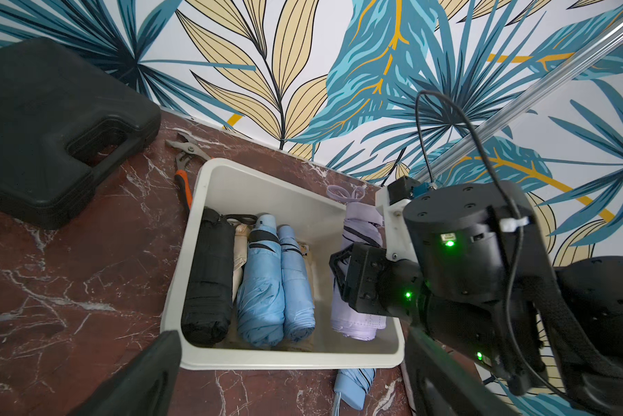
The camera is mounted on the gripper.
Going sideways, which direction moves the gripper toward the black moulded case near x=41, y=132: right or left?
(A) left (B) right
(A)
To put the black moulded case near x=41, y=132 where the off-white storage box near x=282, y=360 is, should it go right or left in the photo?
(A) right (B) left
(A)
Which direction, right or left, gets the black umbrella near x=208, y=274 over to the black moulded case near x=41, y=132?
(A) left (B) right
(A)
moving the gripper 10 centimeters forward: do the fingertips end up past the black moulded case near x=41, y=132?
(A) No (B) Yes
(A)
